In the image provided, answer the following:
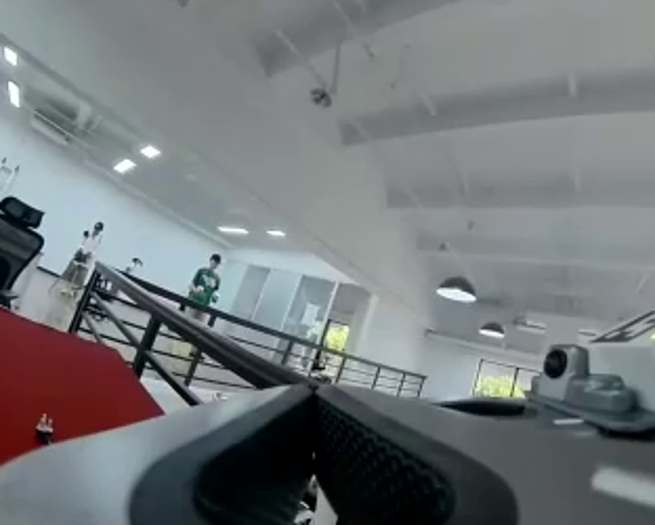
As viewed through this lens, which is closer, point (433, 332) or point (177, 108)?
point (177, 108)

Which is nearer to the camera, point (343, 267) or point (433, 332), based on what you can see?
point (343, 267)

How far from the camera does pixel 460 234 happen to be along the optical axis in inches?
196.00

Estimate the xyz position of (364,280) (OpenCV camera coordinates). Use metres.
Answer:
(0.553, 0.273, 4.789)

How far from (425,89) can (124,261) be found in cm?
550.9

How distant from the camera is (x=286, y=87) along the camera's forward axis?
3056 mm

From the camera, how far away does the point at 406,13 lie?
1874mm

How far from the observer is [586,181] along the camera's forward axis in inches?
119.78

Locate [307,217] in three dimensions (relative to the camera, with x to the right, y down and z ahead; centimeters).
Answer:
(-23.2, -52.8, 368.9)

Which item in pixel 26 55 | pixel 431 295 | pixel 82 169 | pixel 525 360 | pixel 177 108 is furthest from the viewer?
pixel 431 295

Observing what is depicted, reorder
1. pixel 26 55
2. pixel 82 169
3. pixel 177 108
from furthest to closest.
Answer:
pixel 82 169 > pixel 177 108 > pixel 26 55

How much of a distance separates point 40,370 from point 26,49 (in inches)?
92.65

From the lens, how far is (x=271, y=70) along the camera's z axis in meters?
2.798

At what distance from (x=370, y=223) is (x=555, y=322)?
11.924ft

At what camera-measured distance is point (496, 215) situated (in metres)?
4.138

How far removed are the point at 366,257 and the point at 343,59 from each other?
2733mm

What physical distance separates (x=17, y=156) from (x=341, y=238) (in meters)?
5.301

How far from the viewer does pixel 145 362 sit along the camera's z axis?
47.12 inches

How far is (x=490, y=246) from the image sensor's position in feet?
15.571

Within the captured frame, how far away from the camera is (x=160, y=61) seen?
2125 millimetres

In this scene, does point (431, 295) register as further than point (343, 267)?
Yes

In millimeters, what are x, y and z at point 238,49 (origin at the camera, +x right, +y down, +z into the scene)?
(-859, -2088, 2619)

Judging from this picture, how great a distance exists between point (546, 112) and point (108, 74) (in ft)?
12.148
